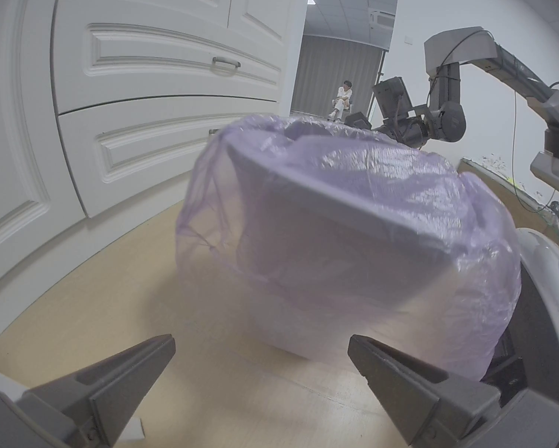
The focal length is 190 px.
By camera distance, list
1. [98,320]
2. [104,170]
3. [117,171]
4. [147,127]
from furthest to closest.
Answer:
[147,127] > [117,171] > [104,170] > [98,320]

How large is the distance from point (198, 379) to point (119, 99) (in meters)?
0.437

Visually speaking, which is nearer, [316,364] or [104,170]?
[316,364]

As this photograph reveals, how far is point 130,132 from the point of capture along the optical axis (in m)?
0.274

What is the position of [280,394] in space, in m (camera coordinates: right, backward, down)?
(0.006, -0.179, 0.202)

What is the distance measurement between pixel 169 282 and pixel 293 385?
0.244m

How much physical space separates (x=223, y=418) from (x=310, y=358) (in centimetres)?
13.5

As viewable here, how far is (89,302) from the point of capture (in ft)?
0.666

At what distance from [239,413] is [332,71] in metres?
6.400

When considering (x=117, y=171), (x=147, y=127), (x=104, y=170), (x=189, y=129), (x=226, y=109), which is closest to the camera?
(x=104, y=170)

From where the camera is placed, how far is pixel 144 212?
0.375 m

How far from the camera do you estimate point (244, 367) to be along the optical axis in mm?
199

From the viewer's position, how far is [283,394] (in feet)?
0.588

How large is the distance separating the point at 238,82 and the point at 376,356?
65.4 centimetres

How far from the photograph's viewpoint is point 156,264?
30.2cm

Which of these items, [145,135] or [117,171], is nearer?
[117,171]

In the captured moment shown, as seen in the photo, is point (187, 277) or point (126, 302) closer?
point (126, 302)

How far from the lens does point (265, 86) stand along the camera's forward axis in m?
0.621

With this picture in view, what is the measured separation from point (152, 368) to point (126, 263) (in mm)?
322

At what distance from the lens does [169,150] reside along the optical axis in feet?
1.245

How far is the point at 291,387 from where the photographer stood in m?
0.187

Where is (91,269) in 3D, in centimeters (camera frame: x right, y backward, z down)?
(-34.5, -25.0, 7.6)

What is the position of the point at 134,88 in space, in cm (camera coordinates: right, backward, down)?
(-24.4, -24.3, -24.6)
